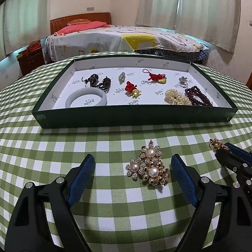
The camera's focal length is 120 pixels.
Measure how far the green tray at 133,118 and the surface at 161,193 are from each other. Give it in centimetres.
9.1 cm
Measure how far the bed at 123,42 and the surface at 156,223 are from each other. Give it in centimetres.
56.0 cm
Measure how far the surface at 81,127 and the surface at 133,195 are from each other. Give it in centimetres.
10.7 cm
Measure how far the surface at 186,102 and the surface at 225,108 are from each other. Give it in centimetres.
6.8 cm
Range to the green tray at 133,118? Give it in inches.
5.7 in
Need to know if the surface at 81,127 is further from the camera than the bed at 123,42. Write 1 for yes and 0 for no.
0
